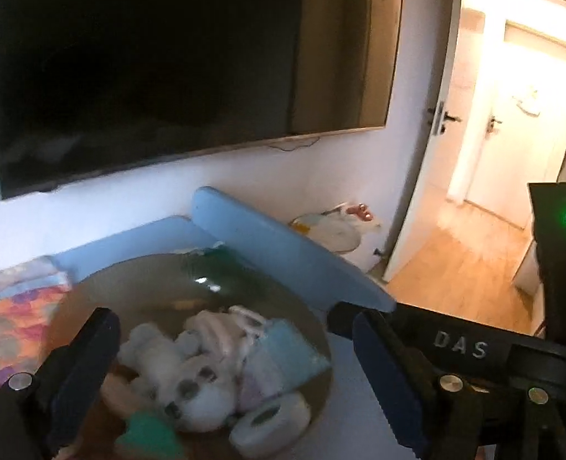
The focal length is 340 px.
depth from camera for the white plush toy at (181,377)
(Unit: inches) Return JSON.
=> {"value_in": 10.6}
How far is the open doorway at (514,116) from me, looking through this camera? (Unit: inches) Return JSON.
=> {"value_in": 106.0}
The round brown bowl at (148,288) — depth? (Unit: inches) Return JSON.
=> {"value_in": 14.5}
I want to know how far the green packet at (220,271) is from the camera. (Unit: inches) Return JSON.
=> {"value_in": 15.8}
